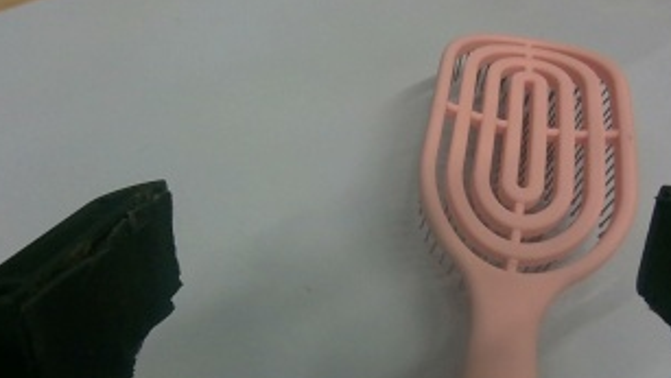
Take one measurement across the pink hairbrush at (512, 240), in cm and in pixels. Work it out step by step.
Real size ≈ 5.7 cm
Endpoints: (440, 240), (619, 240)
Size in the image = 619 − 440 = 179 px
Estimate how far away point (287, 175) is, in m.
0.209
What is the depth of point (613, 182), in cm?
17.0
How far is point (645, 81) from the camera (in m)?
0.227
